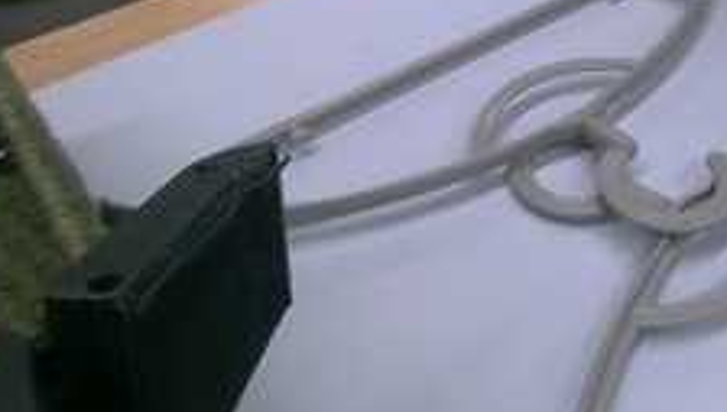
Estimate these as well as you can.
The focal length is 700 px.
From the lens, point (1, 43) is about 62 in away.
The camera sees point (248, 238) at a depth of 4 in.
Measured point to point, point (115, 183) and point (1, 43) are 55 in apart.
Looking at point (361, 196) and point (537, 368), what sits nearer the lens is point (537, 368).
